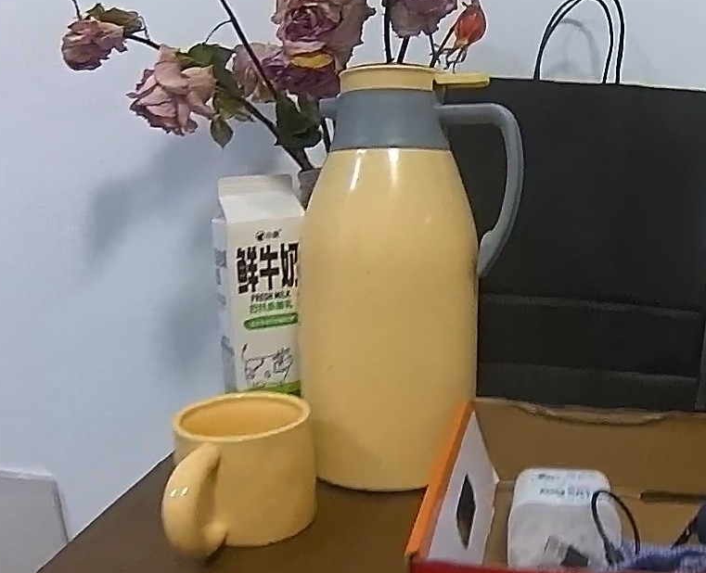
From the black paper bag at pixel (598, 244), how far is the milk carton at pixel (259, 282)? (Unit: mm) About 296mm.
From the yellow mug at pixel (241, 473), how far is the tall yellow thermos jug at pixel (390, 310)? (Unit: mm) About 151mm.
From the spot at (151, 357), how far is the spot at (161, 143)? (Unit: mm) About 258mm.
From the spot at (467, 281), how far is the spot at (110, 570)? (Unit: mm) About 316mm.
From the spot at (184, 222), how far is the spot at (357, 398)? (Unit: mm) About 406mm.
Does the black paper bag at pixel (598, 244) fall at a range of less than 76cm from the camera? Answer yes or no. Yes.
